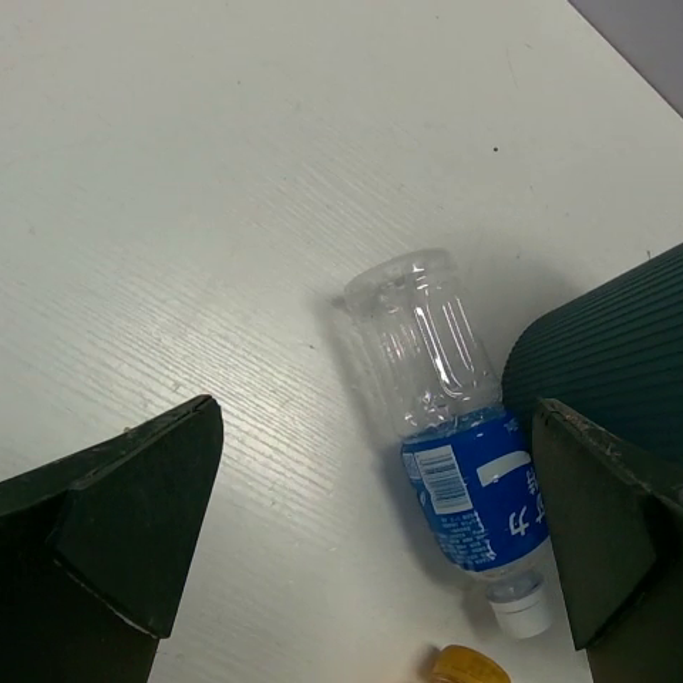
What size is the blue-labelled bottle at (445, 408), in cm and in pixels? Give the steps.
Real size ≈ 21.6 cm
Edge pixels: (387, 261), (536, 634)
Size in pixels = sqrt((536 - 387)^2 + (634 - 261)^2) = 402 px
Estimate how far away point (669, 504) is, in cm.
7.7
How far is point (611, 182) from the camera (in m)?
0.460
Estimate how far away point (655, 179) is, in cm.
48.8
